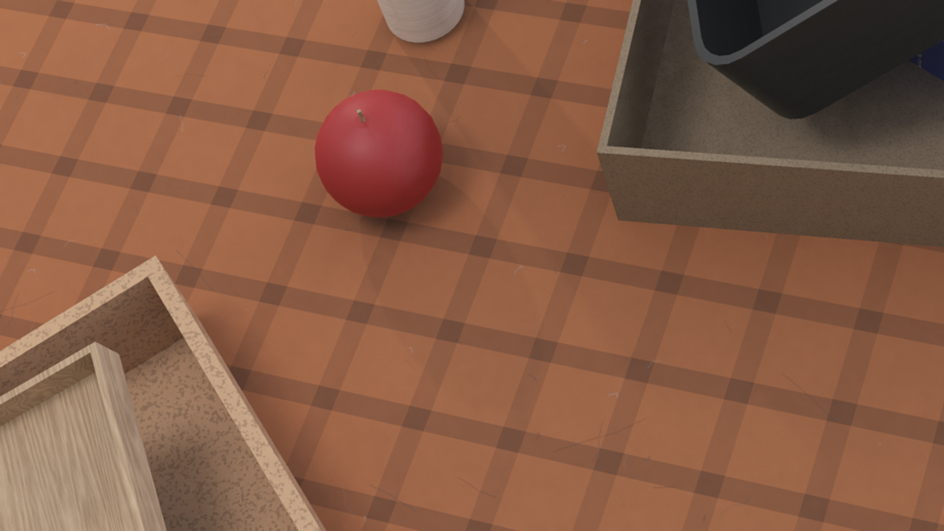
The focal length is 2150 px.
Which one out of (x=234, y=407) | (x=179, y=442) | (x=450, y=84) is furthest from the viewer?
(x=450, y=84)

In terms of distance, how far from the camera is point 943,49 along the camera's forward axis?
1.269m

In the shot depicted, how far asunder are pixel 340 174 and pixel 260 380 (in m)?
0.134

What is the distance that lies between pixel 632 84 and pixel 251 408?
29.8 cm

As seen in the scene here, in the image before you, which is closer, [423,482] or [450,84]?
[423,482]

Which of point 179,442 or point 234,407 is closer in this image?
point 234,407

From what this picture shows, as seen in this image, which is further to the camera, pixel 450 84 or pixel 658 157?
pixel 450 84

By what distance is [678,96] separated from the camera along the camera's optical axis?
133.7 cm

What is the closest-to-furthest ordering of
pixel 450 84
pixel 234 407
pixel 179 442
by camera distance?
pixel 234 407
pixel 179 442
pixel 450 84

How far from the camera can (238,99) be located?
4.651ft

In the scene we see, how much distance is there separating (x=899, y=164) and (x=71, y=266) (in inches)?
20.59

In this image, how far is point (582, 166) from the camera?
1330mm

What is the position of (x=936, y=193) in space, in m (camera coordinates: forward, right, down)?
(1.198, 0.258, -0.040)

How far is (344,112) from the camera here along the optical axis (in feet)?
4.274

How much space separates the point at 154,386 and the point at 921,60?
1.658 feet

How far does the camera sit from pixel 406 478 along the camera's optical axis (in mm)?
1247

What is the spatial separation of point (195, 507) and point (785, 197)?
388 mm

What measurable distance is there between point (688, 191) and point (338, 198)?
21.5 centimetres

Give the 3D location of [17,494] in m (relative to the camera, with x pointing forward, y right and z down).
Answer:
(1.208, -0.255, 0.128)

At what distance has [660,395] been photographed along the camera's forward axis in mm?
1238

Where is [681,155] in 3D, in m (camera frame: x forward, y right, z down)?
(1.228, 0.119, -0.062)

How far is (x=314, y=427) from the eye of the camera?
127.8 centimetres

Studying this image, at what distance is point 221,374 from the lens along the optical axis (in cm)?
122.2
